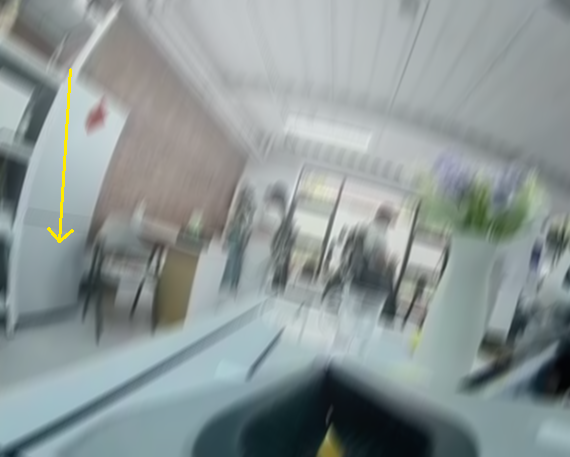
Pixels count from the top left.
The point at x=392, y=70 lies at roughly 6.6 ft from the camera.
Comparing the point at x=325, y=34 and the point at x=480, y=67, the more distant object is the point at x=325, y=34.
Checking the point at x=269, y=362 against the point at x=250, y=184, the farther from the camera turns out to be the point at x=250, y=184.
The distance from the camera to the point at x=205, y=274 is 6.5 ft.
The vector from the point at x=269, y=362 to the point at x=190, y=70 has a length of 10.4 ft.
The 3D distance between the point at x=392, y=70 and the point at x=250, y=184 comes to 10.8 ft.
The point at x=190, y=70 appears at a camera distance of 8.0 ft.
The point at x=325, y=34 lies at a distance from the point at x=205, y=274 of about 8.1 ft.
